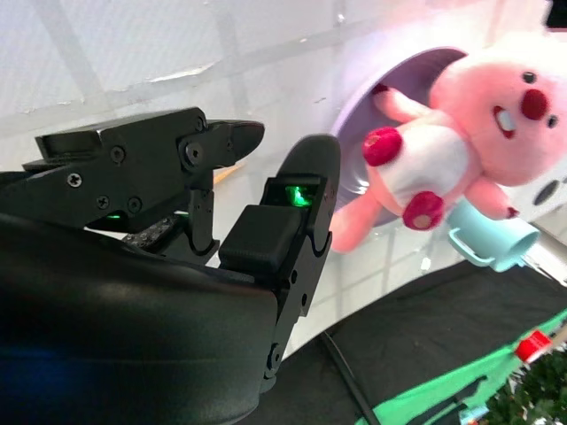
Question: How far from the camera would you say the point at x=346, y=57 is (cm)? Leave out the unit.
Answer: 28.6

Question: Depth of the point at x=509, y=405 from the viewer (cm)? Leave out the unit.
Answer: 351.8

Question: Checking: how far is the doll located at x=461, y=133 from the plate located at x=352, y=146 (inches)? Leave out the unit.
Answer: 4.0

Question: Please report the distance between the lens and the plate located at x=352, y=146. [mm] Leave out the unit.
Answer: 337

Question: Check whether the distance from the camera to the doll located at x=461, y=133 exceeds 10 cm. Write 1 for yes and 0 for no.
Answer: 1

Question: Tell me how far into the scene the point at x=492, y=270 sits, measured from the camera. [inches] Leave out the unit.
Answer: 39.6

